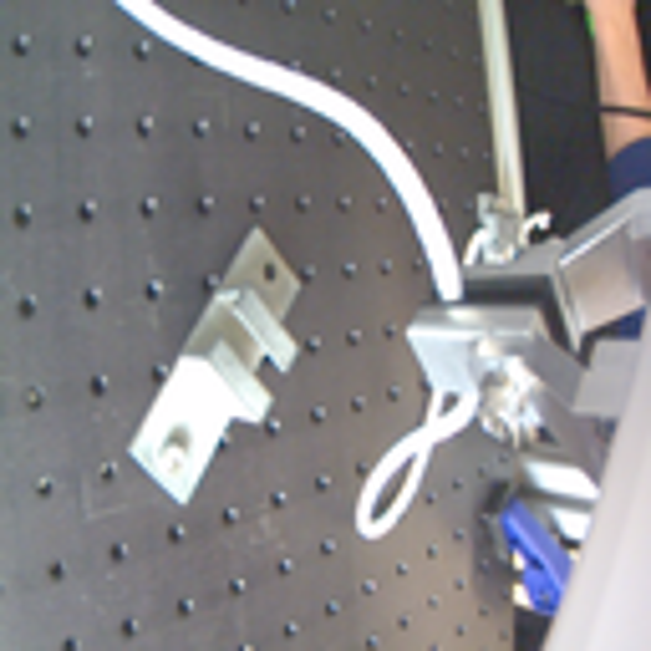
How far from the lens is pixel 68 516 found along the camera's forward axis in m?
0.180

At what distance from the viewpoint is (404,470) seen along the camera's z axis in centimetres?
28.3

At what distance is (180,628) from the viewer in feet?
0.675

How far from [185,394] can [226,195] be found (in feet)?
0.210

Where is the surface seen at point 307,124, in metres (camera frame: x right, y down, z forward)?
(-0.007, -0.072, 0.247)

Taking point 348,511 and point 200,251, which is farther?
point 348,511

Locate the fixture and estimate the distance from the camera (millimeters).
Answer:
[216,368], 188 millimeters

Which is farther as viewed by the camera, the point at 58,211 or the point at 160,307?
the point at 160,307

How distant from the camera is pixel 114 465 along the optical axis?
192 mm

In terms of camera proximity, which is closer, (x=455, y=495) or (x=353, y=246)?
(x=353, y=246)

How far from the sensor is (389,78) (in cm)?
28.1

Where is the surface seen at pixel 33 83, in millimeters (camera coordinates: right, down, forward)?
(-106, -68, 173)

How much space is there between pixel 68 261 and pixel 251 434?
3.66 inches

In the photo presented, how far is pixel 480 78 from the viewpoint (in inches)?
13.07

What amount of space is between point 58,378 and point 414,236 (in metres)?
0.189

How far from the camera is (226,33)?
0.222 metres

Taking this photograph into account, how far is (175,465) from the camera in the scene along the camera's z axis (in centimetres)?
20.2

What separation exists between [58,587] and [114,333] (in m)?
0.075

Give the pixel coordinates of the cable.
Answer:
(383, 139)
